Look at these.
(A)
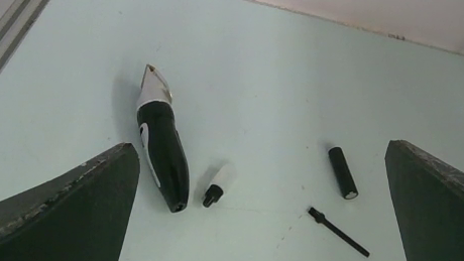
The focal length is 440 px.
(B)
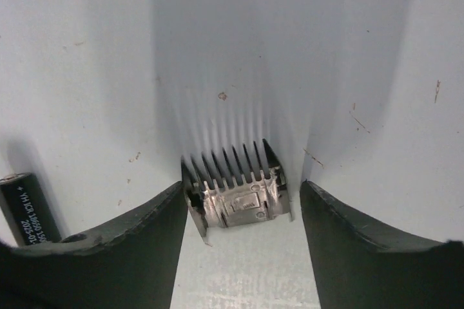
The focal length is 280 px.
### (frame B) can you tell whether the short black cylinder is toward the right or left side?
left

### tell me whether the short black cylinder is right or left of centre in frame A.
right

